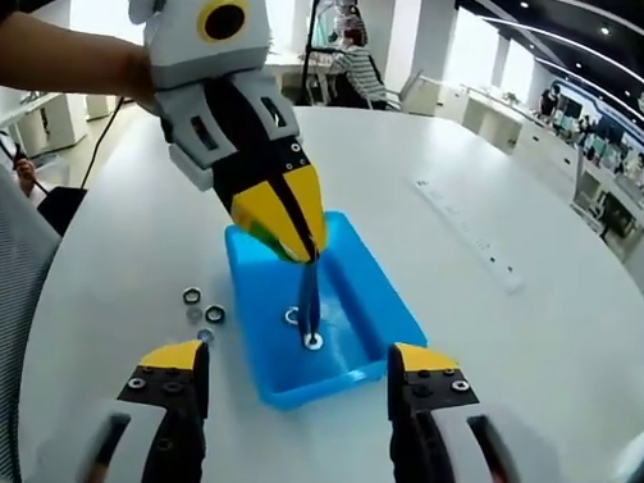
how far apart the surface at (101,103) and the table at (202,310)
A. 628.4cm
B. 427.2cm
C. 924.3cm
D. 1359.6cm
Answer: B.
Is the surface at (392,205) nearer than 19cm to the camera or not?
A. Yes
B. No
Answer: B.
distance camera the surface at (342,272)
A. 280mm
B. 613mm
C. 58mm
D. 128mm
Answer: A.
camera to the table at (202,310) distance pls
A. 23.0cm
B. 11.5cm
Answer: A.
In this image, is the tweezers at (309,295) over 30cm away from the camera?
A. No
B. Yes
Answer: A.
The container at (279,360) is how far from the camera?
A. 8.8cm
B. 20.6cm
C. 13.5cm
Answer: B.
